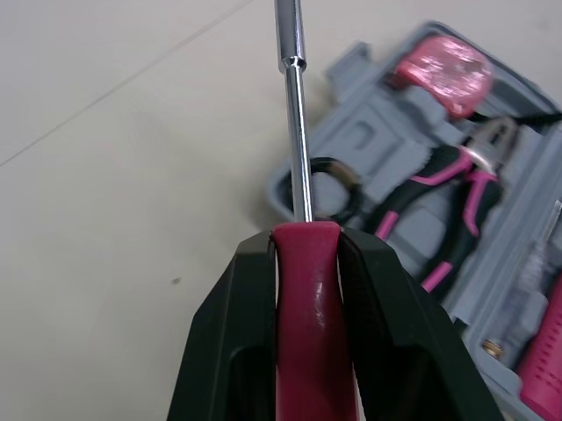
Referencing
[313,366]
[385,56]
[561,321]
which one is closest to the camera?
[313,366]

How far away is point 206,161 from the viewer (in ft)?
0.684

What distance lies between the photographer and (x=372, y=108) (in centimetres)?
22.1

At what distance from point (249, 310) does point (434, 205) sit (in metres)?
0.172

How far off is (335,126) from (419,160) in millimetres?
56

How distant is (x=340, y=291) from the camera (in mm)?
83

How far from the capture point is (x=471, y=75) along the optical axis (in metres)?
0.234

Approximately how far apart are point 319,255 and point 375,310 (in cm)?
2.5

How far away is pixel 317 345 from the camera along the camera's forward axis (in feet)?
0.252

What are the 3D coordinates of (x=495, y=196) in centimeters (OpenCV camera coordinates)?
(12.9, -0.9, 20.5)

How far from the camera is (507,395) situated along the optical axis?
0.536 feet

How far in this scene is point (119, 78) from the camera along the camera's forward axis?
0.758ft

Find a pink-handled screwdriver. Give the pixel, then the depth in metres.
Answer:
(302, 288), 0.082 metres

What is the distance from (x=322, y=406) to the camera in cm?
7.4

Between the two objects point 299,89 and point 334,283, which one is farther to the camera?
point 299,89

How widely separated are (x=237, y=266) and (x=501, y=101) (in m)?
0.260

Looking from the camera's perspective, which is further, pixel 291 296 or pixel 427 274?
pixel 427 274

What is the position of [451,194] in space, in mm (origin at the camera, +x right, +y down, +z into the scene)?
(104, -11, 209)
